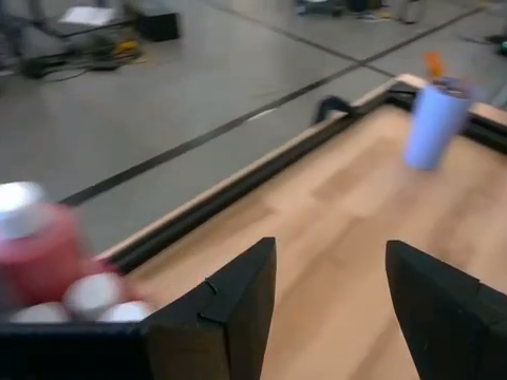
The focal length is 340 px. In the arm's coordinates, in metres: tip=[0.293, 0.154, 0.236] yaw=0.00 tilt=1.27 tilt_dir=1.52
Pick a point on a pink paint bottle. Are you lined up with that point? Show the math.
Pink paint bottle: pixel (26, 243)
Spot straight below the gripper: below the picture
Gap right in the picture ≈ -0.163 m
Gap up in the picture ≈ 0.067 m
Picture right, in the arm's axes = (cos(yaw), sin(yaw)) = (cos(0.00), sin(0.00)) = (1.000, 0.000)
Picture up, in the arm's axes = (-sin(yaw), cos(yaw)) = (0.000, 1.000)
Move = gap right × picture right + gap up × picture up = -0.163 × (1.000, 0.000) + 0.067 × (0.000, 1.000) = (-0.163, 0.067) m
Target = tip + move = (0.293, 0.154) + (-0.163, 0.067) = (0.130, 0.221) m
Length of the move = √((-0.163)² + 0.067²) = 0.176 m
Lined up (within 0.02 m)? 0.176 ≥ 0.02, so no
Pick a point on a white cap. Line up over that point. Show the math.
White cap: pixel (5, 210)
Spot straight below the gripper: below the picture
Gap right in the picture ≈ -0.167 m
Gap up in the picture ≈ 0.068 m
Picture right, in the arm's axes = (cos(yaw), sin(yaw)) = (cos(0.00), sin(0.00)) = (1.000, 0.000)
Picture up, in the arm's axes = (-sin(yaw), cos(yaw)) = (0.000, 1.000)
Move = gap right × picture right + gap up × picture up = -0.167 × (1.000, 0.000) + 0.068 × (0.000, 1.000) = (-0.167, 0.068) m
Target = tip + move = (0.293, 0.154) + (-0.167, 0.068) = (0.126, 0.222) m
Length of the move = √((-0.167)² + 0.068²) = 0.180 m
Lined up already (within 0.02 m)? 0.180 ≥ 0.02, so no
